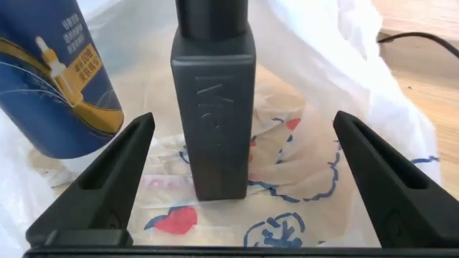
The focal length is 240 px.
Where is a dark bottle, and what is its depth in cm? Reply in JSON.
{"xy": [212, 56], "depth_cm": 8.3}
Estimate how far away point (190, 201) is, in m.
0.15
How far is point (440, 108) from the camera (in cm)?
22.1
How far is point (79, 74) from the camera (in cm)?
13.4
